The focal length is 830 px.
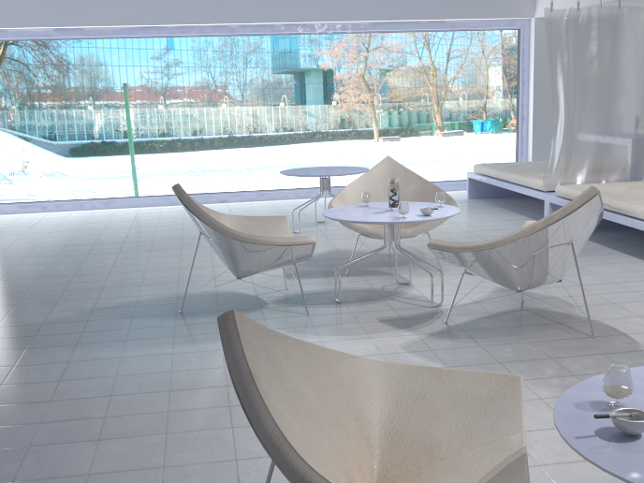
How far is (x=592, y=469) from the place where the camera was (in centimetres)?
271

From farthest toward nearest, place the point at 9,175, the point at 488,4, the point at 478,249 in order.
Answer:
the point at 9,175 → the point at 488,4 → the point at 478,249

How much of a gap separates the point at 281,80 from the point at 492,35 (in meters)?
3.01

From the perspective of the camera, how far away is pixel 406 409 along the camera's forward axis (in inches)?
88.7

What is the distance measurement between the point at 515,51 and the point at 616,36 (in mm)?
4646

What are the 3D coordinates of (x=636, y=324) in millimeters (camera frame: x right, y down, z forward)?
(1656, 435, 4330)

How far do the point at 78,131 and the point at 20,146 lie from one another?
76cm

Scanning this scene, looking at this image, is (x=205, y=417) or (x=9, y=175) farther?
(x=9, y=175)

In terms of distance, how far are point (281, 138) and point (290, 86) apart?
2.29ft

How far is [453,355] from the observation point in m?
3.94

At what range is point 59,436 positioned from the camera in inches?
124

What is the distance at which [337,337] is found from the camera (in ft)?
14.1

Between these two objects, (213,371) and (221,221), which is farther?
(221,221)

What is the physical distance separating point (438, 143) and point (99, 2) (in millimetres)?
4967

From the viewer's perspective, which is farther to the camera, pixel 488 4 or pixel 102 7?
pixel 488 4

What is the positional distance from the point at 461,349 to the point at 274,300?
1460 millimetres

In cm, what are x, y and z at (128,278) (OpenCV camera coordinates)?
(-136, 26, 587)

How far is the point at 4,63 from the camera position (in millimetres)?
10685

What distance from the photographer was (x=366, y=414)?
2.22m

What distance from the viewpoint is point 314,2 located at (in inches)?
370

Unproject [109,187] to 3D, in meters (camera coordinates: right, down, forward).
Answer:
(-2.83, -0.71, 11.14)

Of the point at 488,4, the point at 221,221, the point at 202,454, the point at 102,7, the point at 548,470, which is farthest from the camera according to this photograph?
the point at 488,4

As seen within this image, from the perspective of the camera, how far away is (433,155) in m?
11.7
